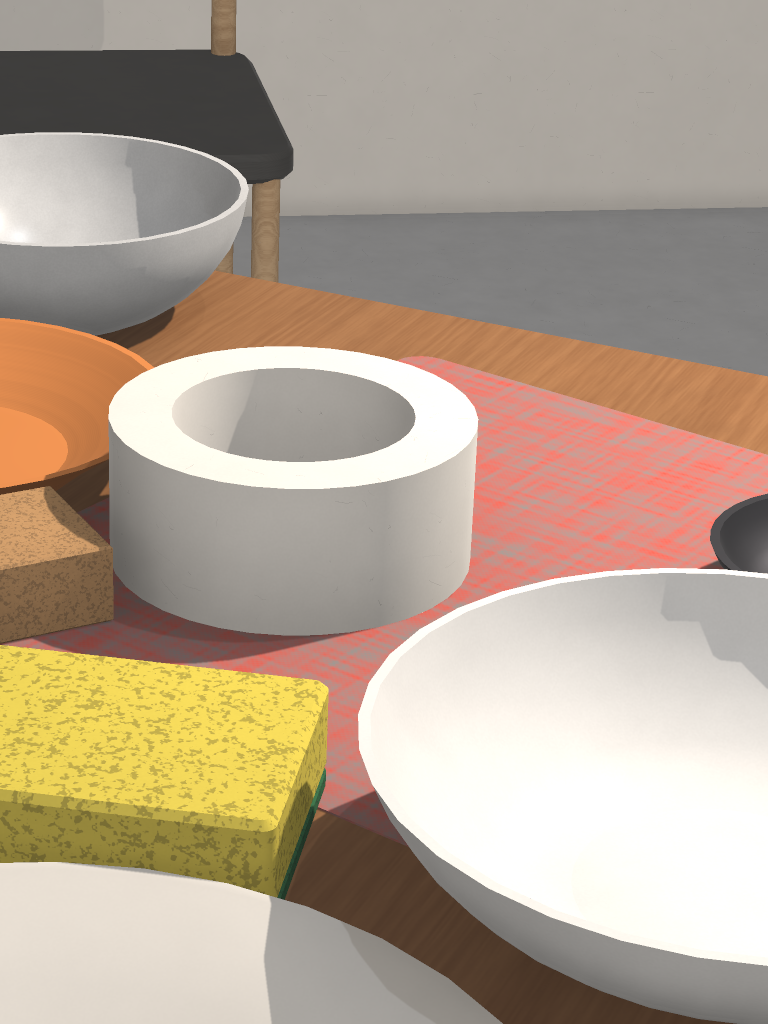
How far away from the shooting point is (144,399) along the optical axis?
0.781 meters

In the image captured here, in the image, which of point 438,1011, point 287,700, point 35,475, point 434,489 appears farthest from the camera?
point 35,475

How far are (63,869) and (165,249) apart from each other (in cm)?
37.7

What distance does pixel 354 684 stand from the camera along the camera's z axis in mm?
718

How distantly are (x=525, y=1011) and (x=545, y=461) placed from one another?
1.050 feet

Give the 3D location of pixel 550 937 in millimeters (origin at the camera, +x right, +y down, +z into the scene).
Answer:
(36, 92, 536)

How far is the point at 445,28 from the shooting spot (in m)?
3.675

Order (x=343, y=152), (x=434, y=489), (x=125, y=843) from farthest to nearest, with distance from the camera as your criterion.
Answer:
1. (x=343, y=152)
2. (x=434, y=489)
3. (x=125, y=843)

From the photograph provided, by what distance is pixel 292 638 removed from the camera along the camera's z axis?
2.435ft

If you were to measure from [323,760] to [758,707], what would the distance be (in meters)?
0.120

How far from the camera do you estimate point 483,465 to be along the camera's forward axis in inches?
34.02

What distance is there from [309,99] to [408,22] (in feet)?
0.604

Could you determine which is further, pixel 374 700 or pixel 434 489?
pixel 434 489

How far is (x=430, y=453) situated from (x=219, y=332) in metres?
0.242

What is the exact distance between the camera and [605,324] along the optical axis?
3.381 metres

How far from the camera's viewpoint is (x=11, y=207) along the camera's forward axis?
3.372 feet

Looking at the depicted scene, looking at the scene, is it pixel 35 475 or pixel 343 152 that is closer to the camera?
pixel 35 475

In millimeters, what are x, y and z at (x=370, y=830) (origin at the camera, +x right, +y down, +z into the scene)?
(-4, 83, 648)

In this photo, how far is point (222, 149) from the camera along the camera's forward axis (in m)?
2.471

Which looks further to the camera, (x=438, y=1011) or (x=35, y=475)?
(x=35, y=475)

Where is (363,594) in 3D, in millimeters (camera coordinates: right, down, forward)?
(-6, 25, 744)

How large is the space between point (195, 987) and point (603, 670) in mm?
165

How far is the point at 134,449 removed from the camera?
2.446 feet
